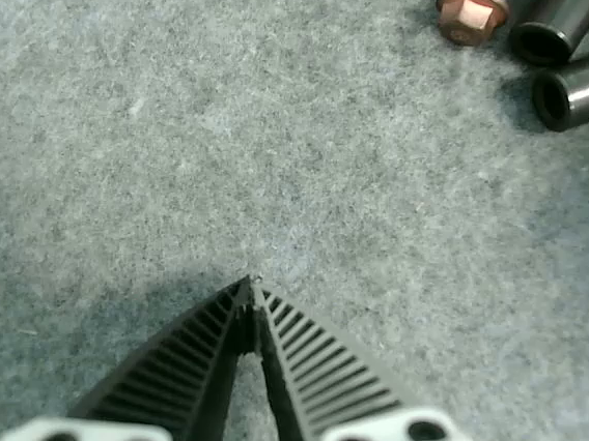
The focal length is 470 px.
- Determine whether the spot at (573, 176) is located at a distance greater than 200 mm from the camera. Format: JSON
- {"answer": false}
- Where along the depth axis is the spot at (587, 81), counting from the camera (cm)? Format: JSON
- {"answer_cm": 12.5}
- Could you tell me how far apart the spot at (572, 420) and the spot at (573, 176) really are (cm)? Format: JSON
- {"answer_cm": 6.7}
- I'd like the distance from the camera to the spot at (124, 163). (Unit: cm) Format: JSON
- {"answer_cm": 14.7}
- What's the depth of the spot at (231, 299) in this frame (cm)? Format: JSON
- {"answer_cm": 11.8}
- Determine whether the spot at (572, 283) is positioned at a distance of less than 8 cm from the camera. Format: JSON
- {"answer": false}
